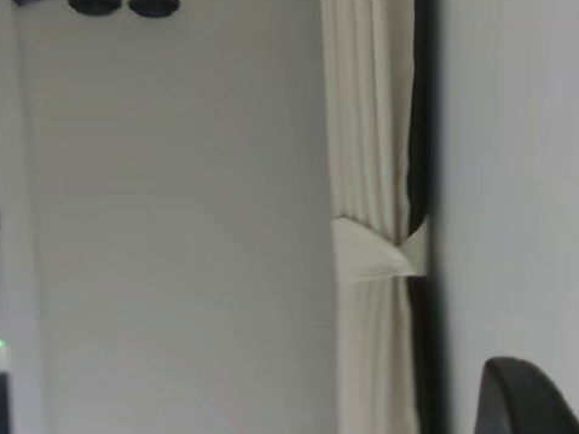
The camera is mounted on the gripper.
The camera is separated from the surface at <282, 187> by 1.4 m.
The camera is separated from the surface at <16, 261> by 1.4 m.
The camera is separated from the surface at <293, 301> by 1.4 m.
The camera is separated from the surface at <409, 16> by 1.1 m.
The camera is separated from the surface at <295, 414> by 1.4 m.
